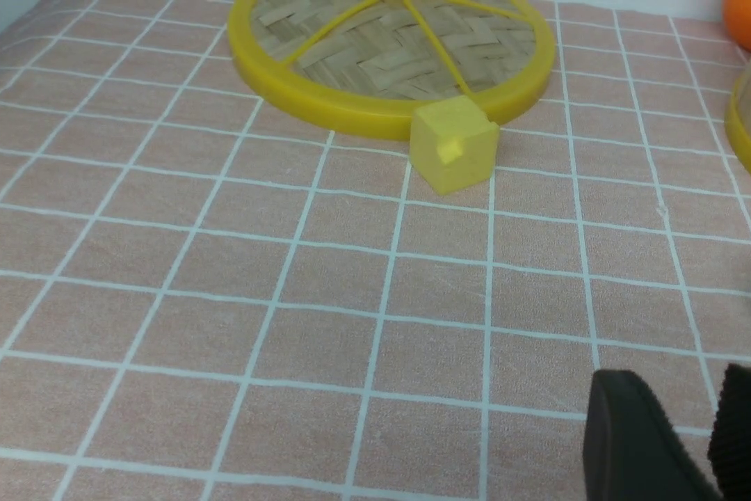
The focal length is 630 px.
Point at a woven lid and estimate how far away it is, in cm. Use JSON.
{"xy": [377, 60], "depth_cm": 42.1}
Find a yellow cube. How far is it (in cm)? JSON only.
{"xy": [454, 136], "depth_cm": 34.7}
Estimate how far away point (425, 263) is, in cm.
33.0
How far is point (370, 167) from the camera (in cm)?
38.3
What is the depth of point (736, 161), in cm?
43.4
